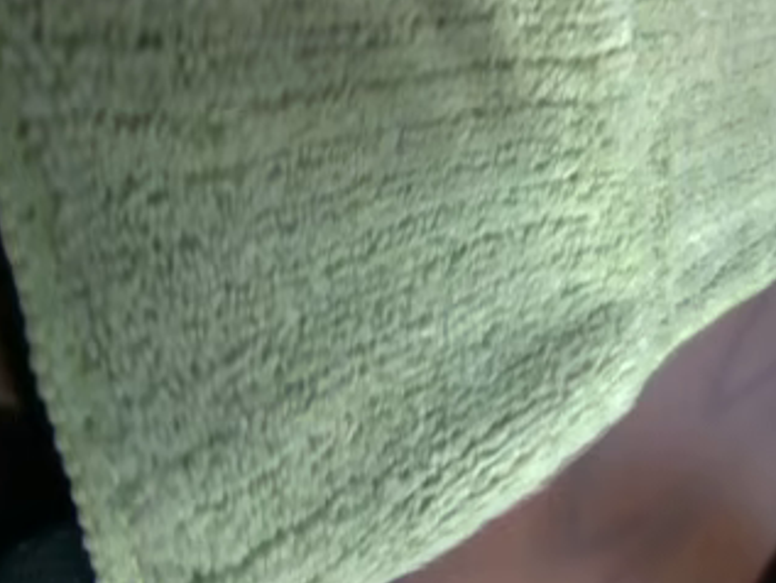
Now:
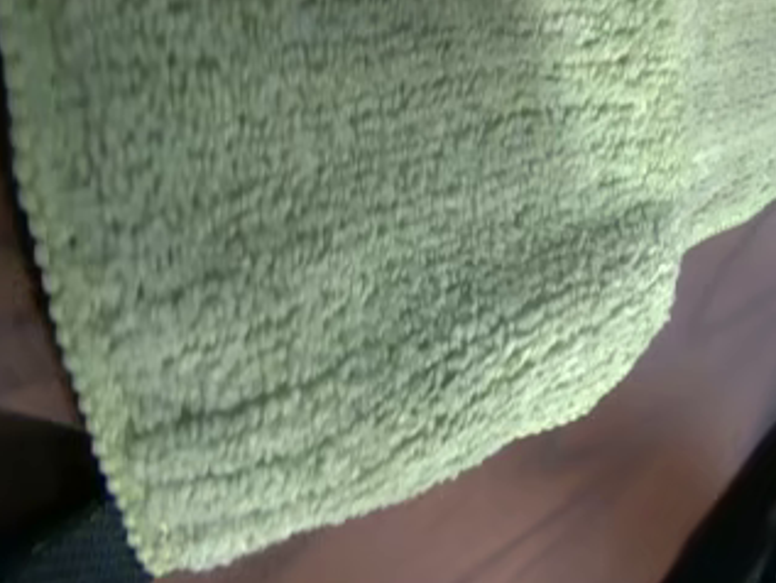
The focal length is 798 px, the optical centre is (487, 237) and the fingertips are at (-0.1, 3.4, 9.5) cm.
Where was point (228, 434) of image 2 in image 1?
out of view
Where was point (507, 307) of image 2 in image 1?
[477, 429]
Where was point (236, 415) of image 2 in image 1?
[245, 568]
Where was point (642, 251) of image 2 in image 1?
[606, 353]
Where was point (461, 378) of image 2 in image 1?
[435, 502]
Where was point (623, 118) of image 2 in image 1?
[578, 229]
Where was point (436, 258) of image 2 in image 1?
[414, 388]
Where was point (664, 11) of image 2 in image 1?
[607, 131]
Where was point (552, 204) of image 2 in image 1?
[517, 320]
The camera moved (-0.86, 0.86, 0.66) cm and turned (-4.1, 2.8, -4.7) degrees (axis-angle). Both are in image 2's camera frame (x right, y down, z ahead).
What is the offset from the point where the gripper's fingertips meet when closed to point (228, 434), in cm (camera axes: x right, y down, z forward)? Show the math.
In image 1: out of view, so can't triangulate
Depth ≈ 9.2 cm
Right of the camera = (x − centre x) × depth / focal length = (228 − 487) × 9.2 / 798 = -3.0 cm
Down from the camera = (y − centre y) × depth / focal length = (434 − 237) × 9.2 / 798 = 2.3 cm
From the fingertips = (right, down, depth) − fingertips = (-3.0, 2.3, 9.2) − (-0.1, 3.4, 9.5) = (-2.9, -1.1, -0.3) cm
Between the fingers? maybe
